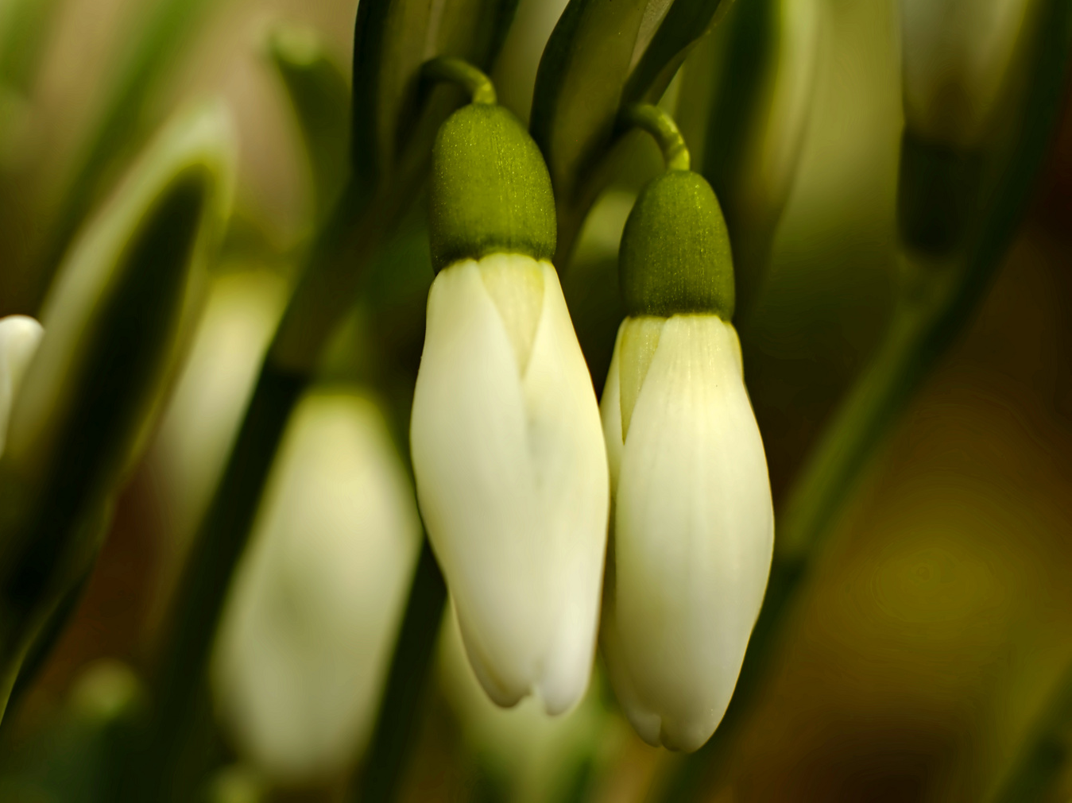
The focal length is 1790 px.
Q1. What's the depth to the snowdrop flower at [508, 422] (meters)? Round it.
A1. 0.07 m

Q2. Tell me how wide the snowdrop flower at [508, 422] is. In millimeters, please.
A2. 7 mm

